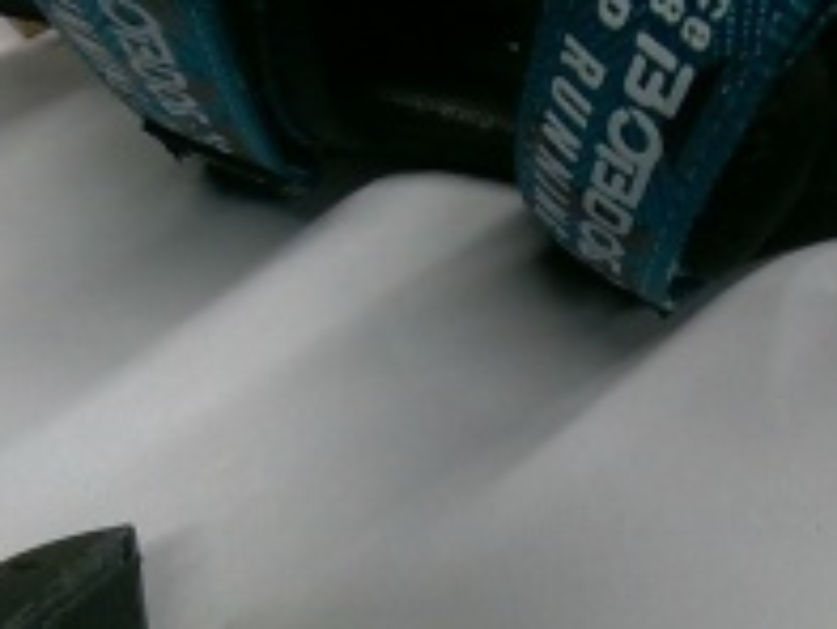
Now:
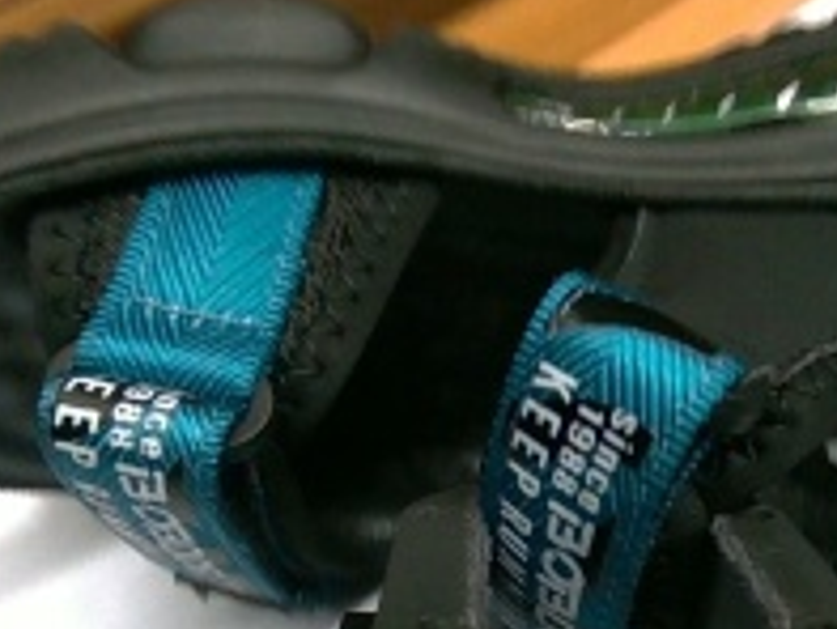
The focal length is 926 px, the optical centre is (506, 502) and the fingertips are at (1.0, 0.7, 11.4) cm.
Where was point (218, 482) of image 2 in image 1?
out of view
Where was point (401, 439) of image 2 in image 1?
out of view
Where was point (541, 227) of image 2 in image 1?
out of view
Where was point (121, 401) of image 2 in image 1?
out of view
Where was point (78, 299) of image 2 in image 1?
out of view
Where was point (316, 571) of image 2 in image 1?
[317, 139]
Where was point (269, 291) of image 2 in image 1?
out of view
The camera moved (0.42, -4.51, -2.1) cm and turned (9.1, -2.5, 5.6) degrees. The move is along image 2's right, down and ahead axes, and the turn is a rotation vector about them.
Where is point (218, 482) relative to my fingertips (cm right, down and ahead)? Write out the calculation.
Match in image 1: out of view, so can't triangulate
Depth ≈ 12.1 cm
Right of the camera = (x - centre x) × depth / focal length = (218 - 506) × 12.1 / 926 = -3.8 cm
Down from the camera = (y - centre y) × depth / focal length = (482 - 502) × 12.1 / 926 = -0.3 cm
From the fingertips = (right, down, depth) - fingertips = (-3.8, -0.3, 12.1) - (1.0, 0.7, 11.4) = (-4.8, -1.0, 0.7) cm
Between the fingers? maybe
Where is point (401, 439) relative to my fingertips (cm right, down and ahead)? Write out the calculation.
Match in image 1: out of view, so can't triangulate
Depth ≈ 14.8 cm
Right of the camera = (x - centre x) × depth / focal length = (401 - 506) × 14.8 / 926 = -1.7 cm
Down from the camera = (y - centre y) × depth / focal length = (439 - 502) × 14.8 / 926 = -1.0 cm
From the fingertips = (right, down, depth) - fingertips = (-1.7, -1.0, 14.8) - (1.0, 0.7, 11.4) = (-2.7, -1.7, 3.4) cm
Between the fingers? no
